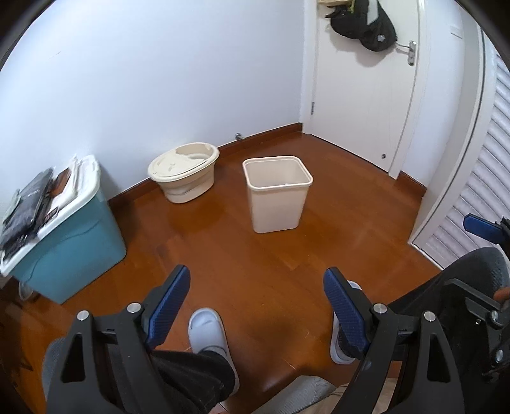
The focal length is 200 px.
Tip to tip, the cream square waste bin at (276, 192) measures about 33.2 centimetres.
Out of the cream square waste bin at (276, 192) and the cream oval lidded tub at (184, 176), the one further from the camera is the cream oval lidded tub.
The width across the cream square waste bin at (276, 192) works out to 23.2 centimetres.
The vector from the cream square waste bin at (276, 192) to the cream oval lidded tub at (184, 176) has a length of 44.1 centimetres.
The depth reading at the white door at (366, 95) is 109.7 centimetres.
